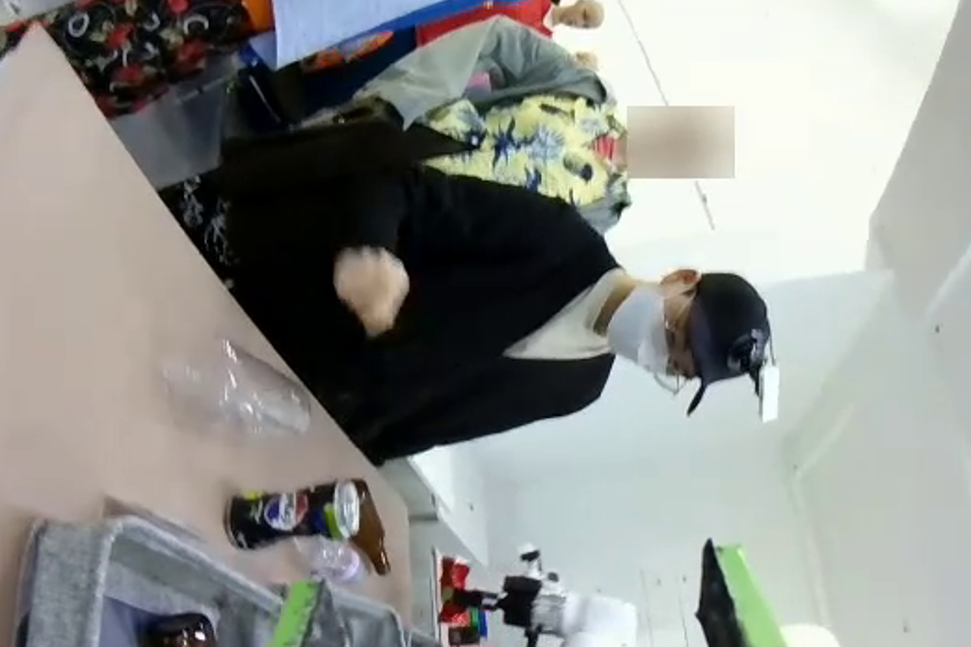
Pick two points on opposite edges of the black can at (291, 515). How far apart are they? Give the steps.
True span ≈ 13.8 cm
Edges: (225, 522), (359, 508)
Apparent span = √((359 - 225)² + (522 - 508)²) = 135 px
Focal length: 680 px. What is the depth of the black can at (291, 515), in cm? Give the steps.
Depth = focal length · true span / apparent span = 680 · 13.8 / 135 = 69.5 cm
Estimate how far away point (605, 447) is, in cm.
396.2
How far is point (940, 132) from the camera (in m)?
1.705
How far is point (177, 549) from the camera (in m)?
0.423
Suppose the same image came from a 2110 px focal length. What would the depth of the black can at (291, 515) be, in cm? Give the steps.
Depth = focal length · true span / apparent span = 2110 · 13.8 / 135 = 215.7 cm
